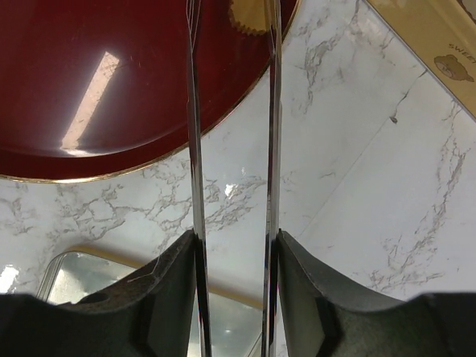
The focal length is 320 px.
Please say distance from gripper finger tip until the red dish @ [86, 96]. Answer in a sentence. The gap between the jaw tips and the red dish @ [86, 96] is about 13.4 centimeters.
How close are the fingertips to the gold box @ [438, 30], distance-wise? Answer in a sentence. From the end effector fingertips to the gold box @ [438, 30] it is 16.8 centimeters.
